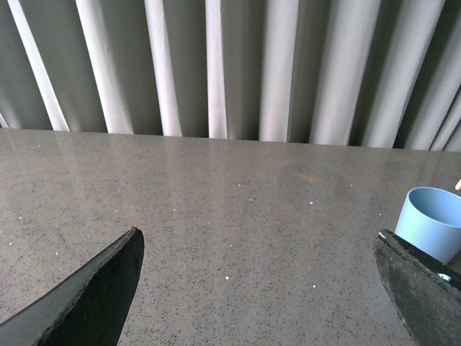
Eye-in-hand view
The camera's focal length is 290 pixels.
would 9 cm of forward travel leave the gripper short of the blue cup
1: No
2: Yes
2
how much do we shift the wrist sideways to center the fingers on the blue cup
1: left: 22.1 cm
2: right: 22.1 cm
2
